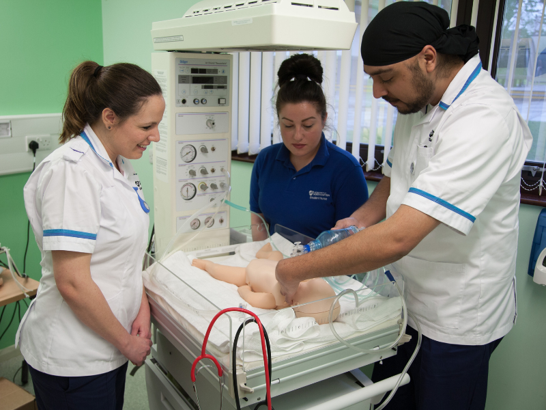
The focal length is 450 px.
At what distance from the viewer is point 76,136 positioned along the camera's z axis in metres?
1.23

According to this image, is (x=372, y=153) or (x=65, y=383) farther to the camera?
(x=372, y=153)

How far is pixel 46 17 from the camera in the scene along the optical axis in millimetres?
2625

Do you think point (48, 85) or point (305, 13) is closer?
point (305, 13)

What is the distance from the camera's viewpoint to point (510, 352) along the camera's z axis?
6.39ft

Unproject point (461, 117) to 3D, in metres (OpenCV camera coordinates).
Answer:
(0.48, -0.23, 1.15)

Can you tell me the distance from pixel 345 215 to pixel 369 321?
2.19 ft

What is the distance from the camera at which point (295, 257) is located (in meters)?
1.22

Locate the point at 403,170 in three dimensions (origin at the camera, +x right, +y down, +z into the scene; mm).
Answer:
(420, -111, 1430)

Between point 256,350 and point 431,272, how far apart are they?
59 cm

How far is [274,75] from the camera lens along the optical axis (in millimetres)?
2713

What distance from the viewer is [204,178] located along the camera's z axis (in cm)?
176

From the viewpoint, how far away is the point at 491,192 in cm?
110

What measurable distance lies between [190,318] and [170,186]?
62cm

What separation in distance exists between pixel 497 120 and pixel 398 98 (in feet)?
0.92

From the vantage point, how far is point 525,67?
73.9 inches

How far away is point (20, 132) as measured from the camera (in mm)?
2531

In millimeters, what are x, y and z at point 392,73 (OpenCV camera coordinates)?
(327, -361, 1224)

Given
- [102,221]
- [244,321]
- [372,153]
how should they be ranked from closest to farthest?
1. [244,321]
2. [102,221]
3. [372,153]

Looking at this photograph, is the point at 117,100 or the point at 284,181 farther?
the point at 284,181

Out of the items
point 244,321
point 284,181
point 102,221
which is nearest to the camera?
point 244,321

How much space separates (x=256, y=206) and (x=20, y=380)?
66.7 inches

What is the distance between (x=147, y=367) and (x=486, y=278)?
1222 millimetres
